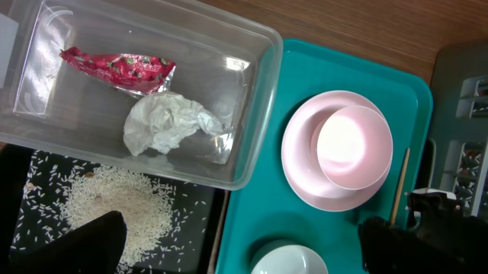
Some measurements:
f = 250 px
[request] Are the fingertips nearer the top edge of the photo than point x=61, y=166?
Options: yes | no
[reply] no
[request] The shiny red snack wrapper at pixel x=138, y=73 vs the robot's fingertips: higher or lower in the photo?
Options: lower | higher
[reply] higher
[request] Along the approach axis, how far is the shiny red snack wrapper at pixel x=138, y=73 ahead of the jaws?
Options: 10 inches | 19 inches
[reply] 10 inches
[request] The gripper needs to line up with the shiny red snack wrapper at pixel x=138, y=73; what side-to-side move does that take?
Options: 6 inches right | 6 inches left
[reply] 6 inches left
